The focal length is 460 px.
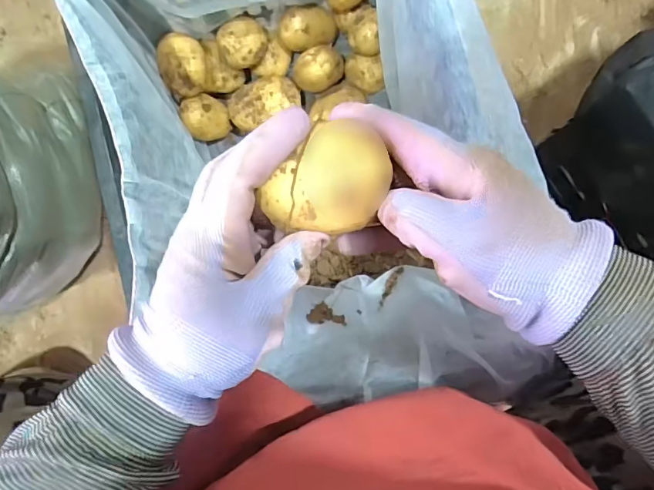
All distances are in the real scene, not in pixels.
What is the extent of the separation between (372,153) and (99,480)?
0.670ft

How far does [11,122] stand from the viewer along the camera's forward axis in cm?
48.1

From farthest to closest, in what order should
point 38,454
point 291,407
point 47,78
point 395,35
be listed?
point 47,78 > point 395,35 > point 291,407 > point 38,454

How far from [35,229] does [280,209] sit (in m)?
0.37

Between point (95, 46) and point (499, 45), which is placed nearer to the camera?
point (95, 46)

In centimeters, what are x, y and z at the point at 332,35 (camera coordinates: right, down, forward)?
(0.7, -28.2, 61.4)

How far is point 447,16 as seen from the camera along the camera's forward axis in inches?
15.17

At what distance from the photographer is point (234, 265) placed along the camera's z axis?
22.8 centimetres

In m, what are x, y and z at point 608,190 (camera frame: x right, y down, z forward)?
(0.294, -0.057, 0.478)

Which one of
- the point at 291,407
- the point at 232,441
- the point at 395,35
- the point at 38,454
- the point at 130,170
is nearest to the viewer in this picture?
the point at 38,454

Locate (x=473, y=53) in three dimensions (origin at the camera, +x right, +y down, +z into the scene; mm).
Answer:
(122, -160, 383)

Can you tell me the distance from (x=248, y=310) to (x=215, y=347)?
0.02m

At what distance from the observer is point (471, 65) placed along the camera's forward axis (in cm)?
38.2

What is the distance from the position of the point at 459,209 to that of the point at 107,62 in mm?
373

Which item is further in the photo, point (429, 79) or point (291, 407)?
point (429, 79)

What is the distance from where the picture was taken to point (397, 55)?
45.9 cm

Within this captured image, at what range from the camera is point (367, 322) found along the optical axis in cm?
50.8

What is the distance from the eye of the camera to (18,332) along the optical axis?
0.70 metres

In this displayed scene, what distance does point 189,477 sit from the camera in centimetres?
28.9

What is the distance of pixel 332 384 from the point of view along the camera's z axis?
405 mm

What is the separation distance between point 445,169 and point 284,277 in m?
0.10

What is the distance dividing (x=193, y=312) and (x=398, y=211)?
109 mm

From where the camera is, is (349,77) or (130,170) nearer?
(130,170)
